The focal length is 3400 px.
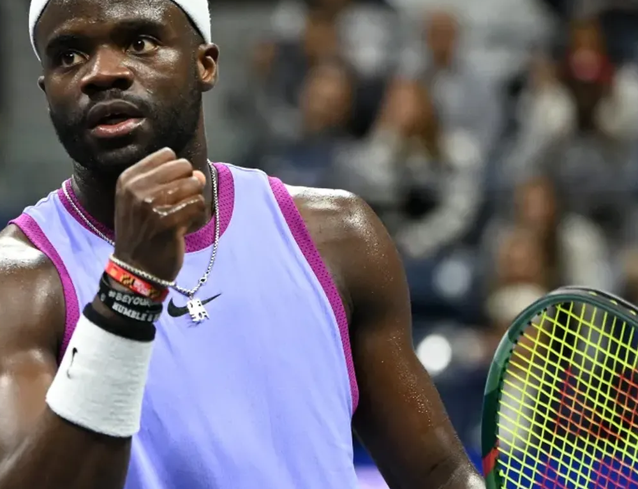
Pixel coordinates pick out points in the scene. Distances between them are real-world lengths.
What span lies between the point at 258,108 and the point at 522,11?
2.19m

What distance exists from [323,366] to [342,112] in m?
11.2

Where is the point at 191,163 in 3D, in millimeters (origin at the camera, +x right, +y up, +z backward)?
(-210, 134, -5585)

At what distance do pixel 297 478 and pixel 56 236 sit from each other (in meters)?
0.58

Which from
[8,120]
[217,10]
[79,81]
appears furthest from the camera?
[217,10]

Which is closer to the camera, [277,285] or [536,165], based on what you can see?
[277,285]

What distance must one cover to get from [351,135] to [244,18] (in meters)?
4.12

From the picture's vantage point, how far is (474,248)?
15326mm

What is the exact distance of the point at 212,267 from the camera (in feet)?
18.8

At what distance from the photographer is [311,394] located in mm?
5674

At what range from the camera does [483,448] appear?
5.80 m

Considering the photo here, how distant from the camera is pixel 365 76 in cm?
1766

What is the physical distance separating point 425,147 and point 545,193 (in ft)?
5.96

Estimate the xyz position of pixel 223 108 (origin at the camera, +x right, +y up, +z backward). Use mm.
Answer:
(-549, 783, -19536)

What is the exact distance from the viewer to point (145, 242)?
15.5ft

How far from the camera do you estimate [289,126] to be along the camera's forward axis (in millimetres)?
17555

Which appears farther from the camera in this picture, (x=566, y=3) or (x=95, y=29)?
(x=566, y=3)

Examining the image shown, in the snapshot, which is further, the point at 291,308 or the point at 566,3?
the point at 566,3

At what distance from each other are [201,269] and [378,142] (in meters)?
10.8

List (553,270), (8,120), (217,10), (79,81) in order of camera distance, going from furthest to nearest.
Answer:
(217,10)
(8,120)
(553,270)
(79,81)

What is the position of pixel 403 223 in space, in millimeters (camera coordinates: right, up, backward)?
(386, 95, -15526)

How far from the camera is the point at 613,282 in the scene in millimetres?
14333

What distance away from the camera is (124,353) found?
188 inches
